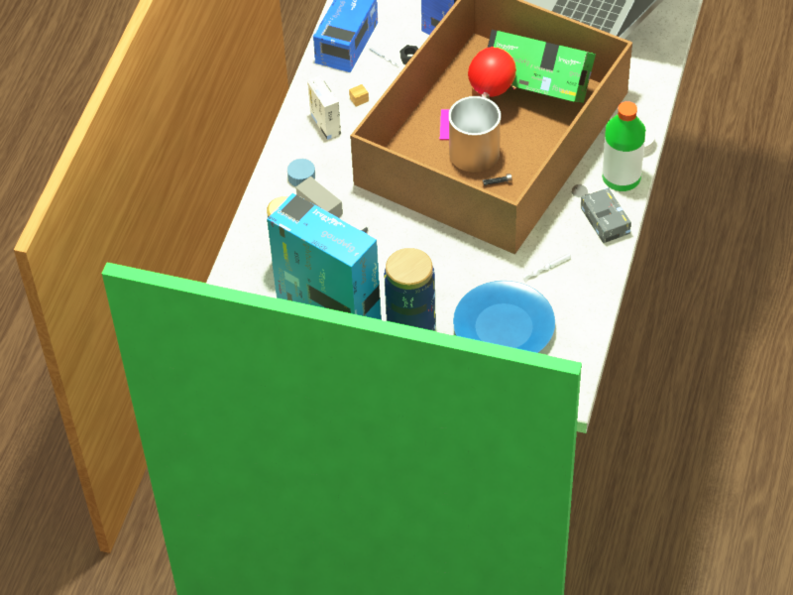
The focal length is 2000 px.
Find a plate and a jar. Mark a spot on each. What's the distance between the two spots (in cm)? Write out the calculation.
Plate: at (506, 315), depth ≈ 309.0 cm
Jar: at (410, 289), depth ≈ 295.6 cm
Offset across the image ≈ 15.4 cm
Depth offset = 309.0 − 295.6 = 13.4 cm
Distance = √(offset across the image² + depth offset²) = √(15.4² + 13.4²) = 20.4 cm
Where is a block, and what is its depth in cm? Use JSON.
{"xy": [359, 95], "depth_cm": 335.5}
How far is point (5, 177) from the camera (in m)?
4.30
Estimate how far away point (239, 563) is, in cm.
324.7
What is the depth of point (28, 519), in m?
3.77
